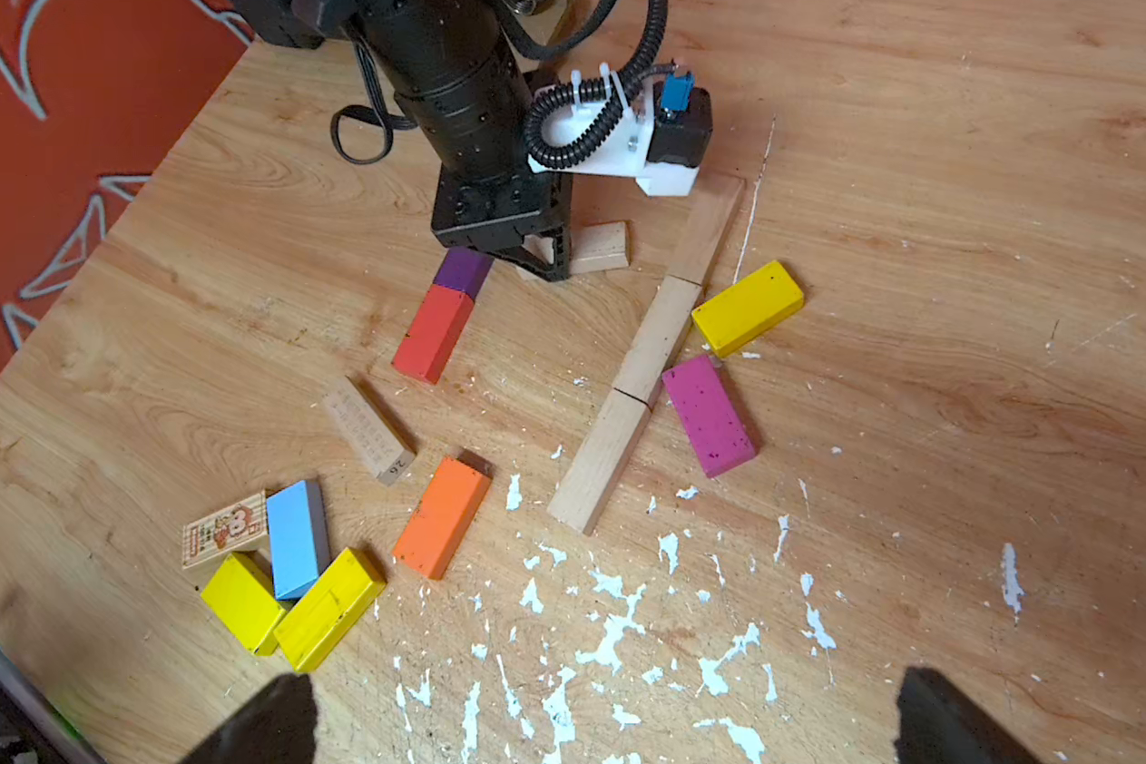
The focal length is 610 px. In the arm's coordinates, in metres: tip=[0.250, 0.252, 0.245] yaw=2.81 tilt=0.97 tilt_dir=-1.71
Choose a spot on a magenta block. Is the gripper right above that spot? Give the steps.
Magenta block: pixel (709, 416)
Where the gripper would land: (738, 701)
Gap right in the image ≈ -0.002 m
Gap up in the image ≈ 0.129 m
Image right, in the arm's axes = (cos(yaw), sin(yaw)) = (cos(2.81), sin(2.81)) = (-0.946, 0.326)
Image up, in the arm's axes = (-sin(yaw), cos(yaw)) = (-0.326, -0.946)
Move = gap right · image right + gap up · image up = -0.002 · (-0.946, 0.326) + 0.129 · (-0.326, -0.946) = (-0.040, -0.123) m
Goal = tip + move = (0.250, 0.252) + (-0.040, -0.123) = (0.210, 0.129) m
Distance to move = √((-0.040)² + (-0.123)²) = 0.129 m
Lined up (within 0.02 m)? 0.129 ≥ 0.02, so no
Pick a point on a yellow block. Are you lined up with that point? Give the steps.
Yellow block: pixel (746, 307)
Where the gripper would land: (738, 701)
Gap right in the image ≈ 0.024 m
Gap up in the image ≈ 0.191 m
Image right, in the arm's axes = (cos(yaw), sin(yaw)) = (cos(2.81), sin(2.81)) = (-0.946, 0.326)
Image up, in the arm's axes = (-sin(yaw), cos(yaw)) = (-0.326, -0.946)
Move = gap right · image right + gap up · image up = 0.024 · (-0.946, 0.326) + 0.191 · (-0.326, -0.946) = (-0.085, -0.173) m
Goal = tip + move = (0.250, 0.252) + (-0.085, -0.173) = (0.165, 0.079) m
Distance to move = √((-0.085)² + (-0.173)²) = 0.193 m
Lined up (within 0.02 m)? 0.193 ≥ 0.02, so no
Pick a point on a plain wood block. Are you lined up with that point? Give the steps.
Plain wood block: pixel (599, 245)
Where the gripper would land: (738, 701)
Gap right in the image ≈ -0.068 m
Gap up in the image ≈ 0.252 m
Image right, in the arm's axes = (cos(yaw), sin(yaw)) = (cos(2.81), sin(2.81)) = (-0.946, 0.326)
Image up, in the arm's axes = (-sin(yaw), cos(yaw)) = (-0.326, -0.946)
Move = gap right · image right + gap up · image up = -0.068 · (-0.946, 0.326) + 0.252 · (-0.326, -0.946) = (-0.018, -0.261) m
Goal = tip + move = (0.250, 0.252) + (-0.018, -0.261) = (0.232, -0.009) m
Distance to move = √((-0.018)² + (-0.261)²) = 0.262 m
Lined up (within 0.02 m)? 0.262 ≥ 0.02, so no
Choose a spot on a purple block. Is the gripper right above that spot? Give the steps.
Purple block: pixel (461, 269)
Where the gripper would land: (738, 701)
Gap right in the image ≈ -0.164 m
Gap up in the image ≈ 0.246 m
Image right, in the arm's axes = (cos(yaw), sin(yaw)) = (cos(2.81), sin(2.81)) = (-0.946, 0.326)
Image up, in the arm's axes = (-sin(yaw), cos(yaw)) = (-0.326, -0.946)
Move = gap right · image right + gap up · image up = -0.164 · (-0.946, 0.326) + 0.246 · (-0.326, -0.946) = (0.075, -0.286) m
Goal = tip + move = (0.250, 0.252) + (0.075, -0.286) = (0.325, -0.034) m
Distance to move = √(0.075² + (-0.286)²) = 0.296 m
Lined up (within 0.02 m)? 0.296 ≥ 0.02, so no
